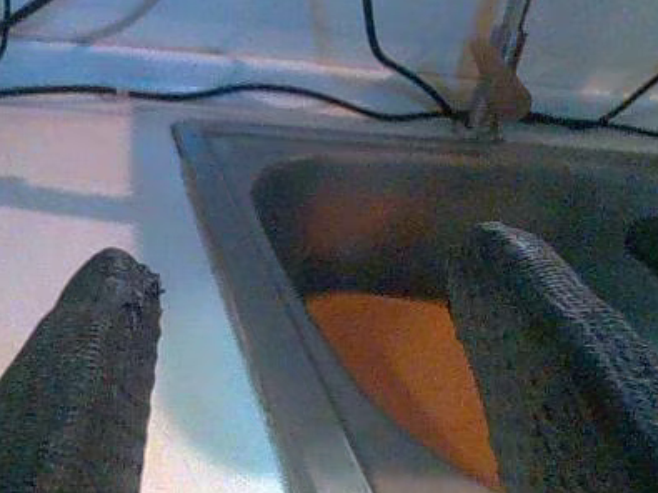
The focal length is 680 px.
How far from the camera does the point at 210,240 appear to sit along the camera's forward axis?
31.8 cm

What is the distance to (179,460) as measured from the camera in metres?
0.19

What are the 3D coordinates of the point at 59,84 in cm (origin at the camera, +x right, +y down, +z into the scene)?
(-19.9, -12.0, 47.1)

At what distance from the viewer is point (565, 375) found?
7.4cm

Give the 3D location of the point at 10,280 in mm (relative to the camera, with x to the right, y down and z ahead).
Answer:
(-128, 14, 257)

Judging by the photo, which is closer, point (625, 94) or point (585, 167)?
point (585, 167)

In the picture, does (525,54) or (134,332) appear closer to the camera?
(134,332)

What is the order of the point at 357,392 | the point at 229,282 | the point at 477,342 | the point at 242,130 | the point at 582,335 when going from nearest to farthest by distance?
the point at 582,335
the point at 477,342
the point at 357,392
the point at 229,282
the point at 242,130

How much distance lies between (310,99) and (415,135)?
92 millimetres

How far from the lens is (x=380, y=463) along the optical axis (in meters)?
0.20

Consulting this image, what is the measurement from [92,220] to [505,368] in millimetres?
270

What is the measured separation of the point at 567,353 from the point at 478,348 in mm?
23

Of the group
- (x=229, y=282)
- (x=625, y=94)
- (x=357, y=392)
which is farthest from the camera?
(x=625, y=94)

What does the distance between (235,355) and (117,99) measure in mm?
310

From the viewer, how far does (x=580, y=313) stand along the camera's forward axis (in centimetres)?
7.9

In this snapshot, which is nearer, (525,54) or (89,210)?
(89,210)

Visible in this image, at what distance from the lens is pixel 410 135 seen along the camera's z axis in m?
0.56

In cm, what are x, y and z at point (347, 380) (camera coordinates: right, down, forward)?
(0.6, 4.8, 24.1)

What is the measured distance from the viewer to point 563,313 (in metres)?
0.08

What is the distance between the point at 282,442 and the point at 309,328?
70 mm

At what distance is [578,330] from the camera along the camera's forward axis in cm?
7.6

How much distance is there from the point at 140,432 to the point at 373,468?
12.9cm

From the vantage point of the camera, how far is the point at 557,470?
0.08 meters
